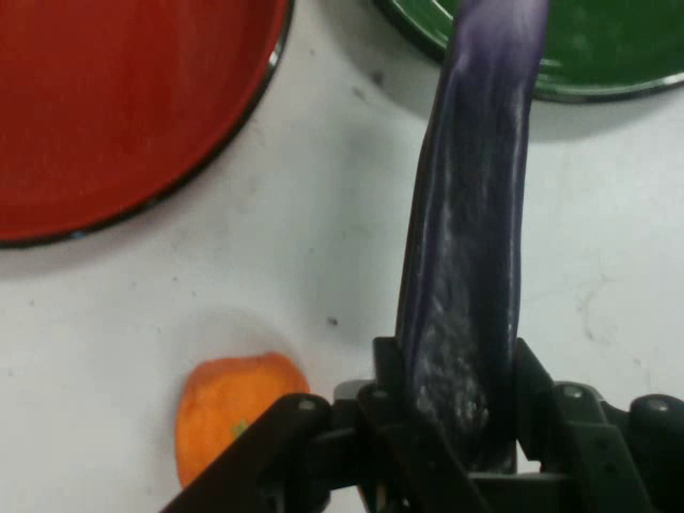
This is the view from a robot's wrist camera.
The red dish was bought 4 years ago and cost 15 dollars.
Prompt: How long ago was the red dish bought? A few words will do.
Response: 4 years ago

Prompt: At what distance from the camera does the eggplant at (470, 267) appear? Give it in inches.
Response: 6.8

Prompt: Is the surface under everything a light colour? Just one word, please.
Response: Yes

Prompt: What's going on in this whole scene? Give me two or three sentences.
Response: A black gripper at the bottom is holding a long, dark purple eggplant that stretches up to the top edge. A red dish with a dark rim sits at the upper left, and a green one is partly visible at the upper right. A rounded orange item lies on the whitish, slightly marked surface at the lower left.

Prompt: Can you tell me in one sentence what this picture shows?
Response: A black gripper holds a long dark purple eggplant above a whitish surface with a red dish, a green dish and an orange item on it.

